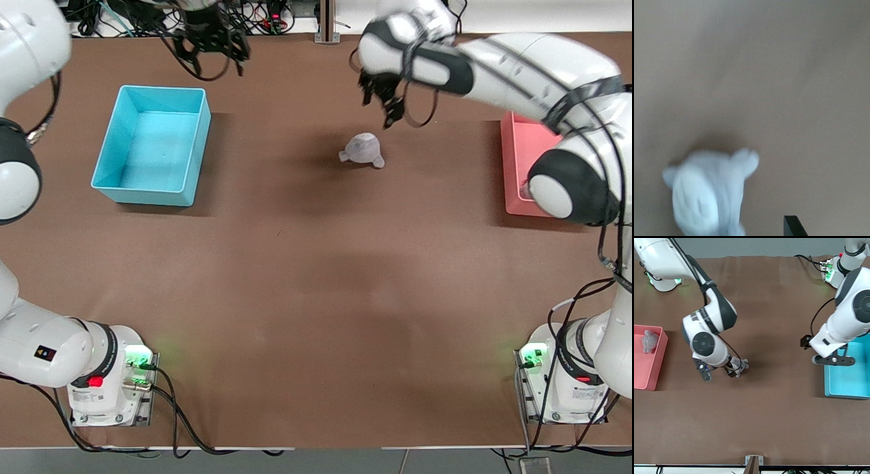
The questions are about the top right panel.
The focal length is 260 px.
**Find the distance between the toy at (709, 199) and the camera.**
22.5cm

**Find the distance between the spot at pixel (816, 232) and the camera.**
35.1cm

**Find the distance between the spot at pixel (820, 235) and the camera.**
35.4cm

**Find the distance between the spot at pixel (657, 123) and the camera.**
27.5cm

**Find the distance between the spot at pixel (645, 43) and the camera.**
25.5cm

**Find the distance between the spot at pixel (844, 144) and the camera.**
32.9cm

